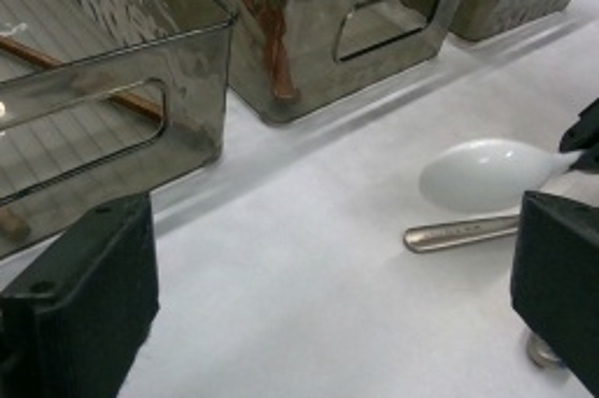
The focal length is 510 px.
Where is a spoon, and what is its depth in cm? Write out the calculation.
Location: (478, 175)
Opposite edges: (420, 185), (570, 163)
Size in pixels = √((570 - 420)² + (185 - 163)²) = 152 px
Real size ≈ 7.1 cm
Distance from the camera = focal length × real size / size in pixels = 510 × 7.1 / 152 = 23.8 cm
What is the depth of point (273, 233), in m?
0.22
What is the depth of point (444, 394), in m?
0.19
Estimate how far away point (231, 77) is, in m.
0.28
